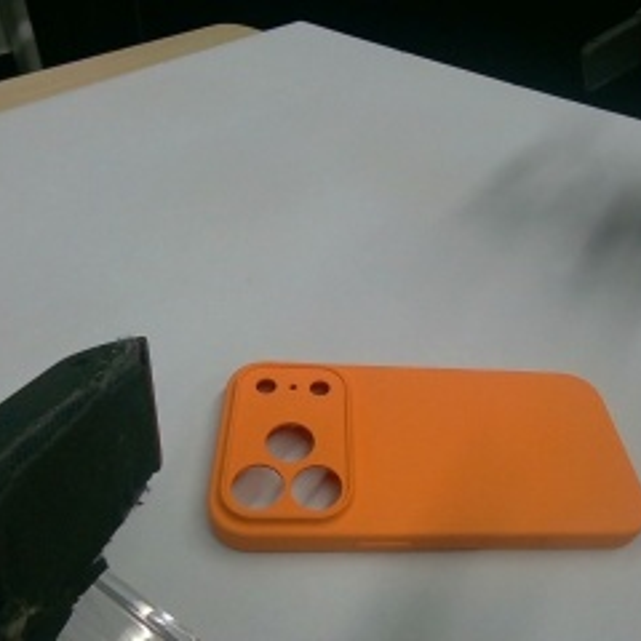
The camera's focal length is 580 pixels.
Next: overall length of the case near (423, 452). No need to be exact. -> Around 0.15 m long.
